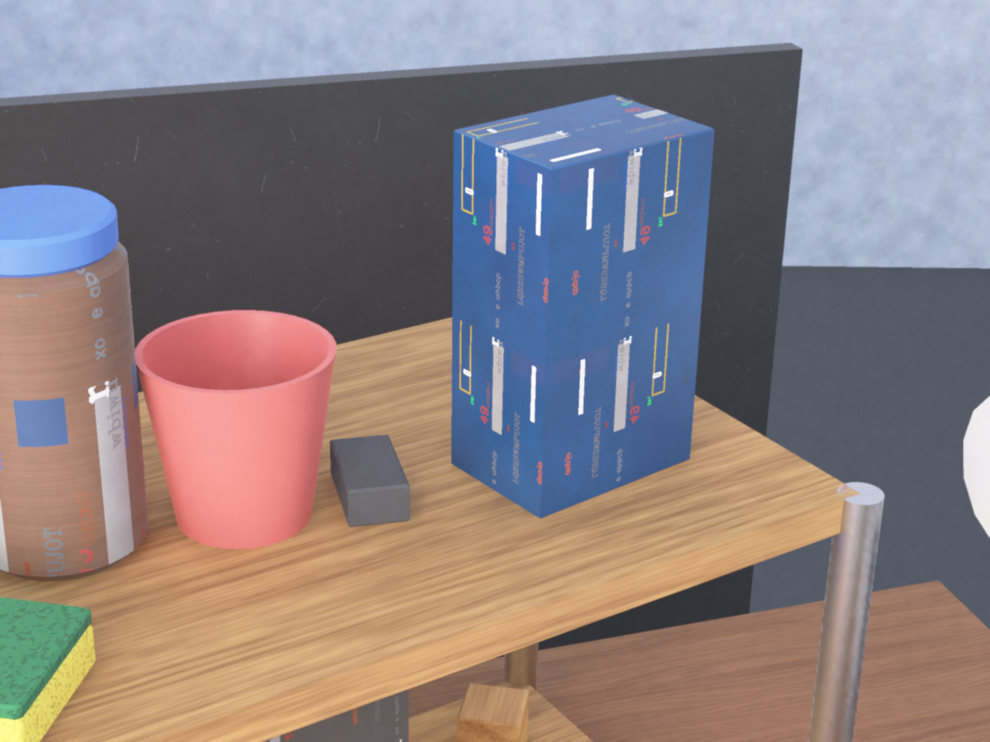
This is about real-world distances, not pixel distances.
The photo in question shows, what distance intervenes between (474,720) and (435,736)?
0.173 feet

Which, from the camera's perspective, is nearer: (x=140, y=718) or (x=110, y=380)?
(x=140, y=718)

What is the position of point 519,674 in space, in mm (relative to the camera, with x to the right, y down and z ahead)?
(15, 188, 1072)

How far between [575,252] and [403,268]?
62.2 centimetres

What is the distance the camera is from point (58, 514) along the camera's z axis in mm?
681

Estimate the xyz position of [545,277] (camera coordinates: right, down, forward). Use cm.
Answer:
(2.1, -3.8, 70.4)

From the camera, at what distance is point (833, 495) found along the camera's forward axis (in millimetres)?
776

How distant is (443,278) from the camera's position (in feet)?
4.380

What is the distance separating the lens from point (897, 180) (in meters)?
3.778

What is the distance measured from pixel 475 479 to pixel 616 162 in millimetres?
166

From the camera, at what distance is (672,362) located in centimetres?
77.1

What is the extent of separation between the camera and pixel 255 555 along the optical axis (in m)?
0.721

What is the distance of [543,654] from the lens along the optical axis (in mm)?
1139

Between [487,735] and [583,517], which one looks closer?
[583,517]

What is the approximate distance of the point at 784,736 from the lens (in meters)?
1.063

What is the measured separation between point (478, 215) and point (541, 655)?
1.581 ft

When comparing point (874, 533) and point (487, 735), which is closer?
point (874, 533)
